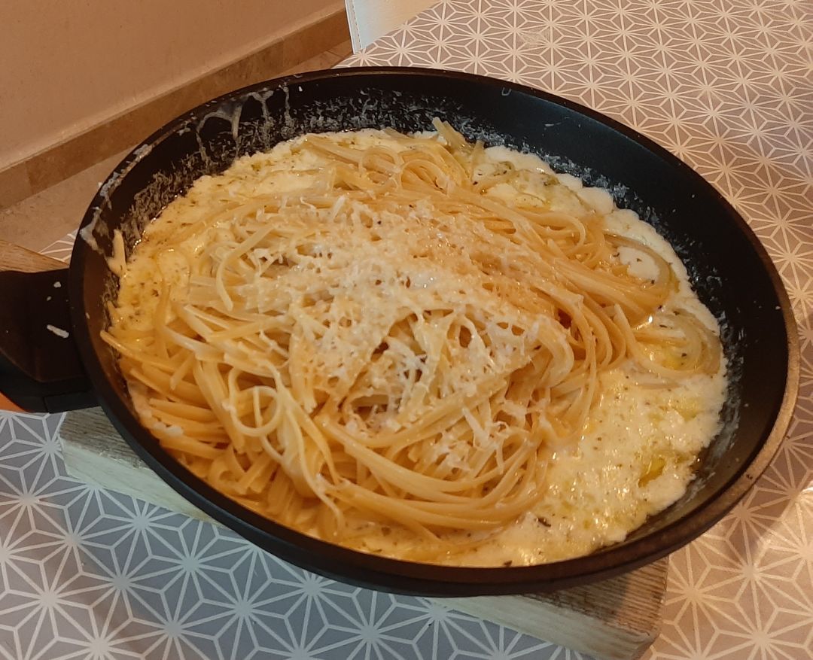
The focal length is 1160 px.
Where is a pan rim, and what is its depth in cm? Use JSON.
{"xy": [412, 569], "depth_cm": 39.5}
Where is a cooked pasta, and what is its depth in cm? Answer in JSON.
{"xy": [390, 336], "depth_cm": 48.4}
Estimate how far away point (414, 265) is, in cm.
49.9
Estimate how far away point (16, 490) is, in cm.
49.0
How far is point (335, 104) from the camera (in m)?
0.599
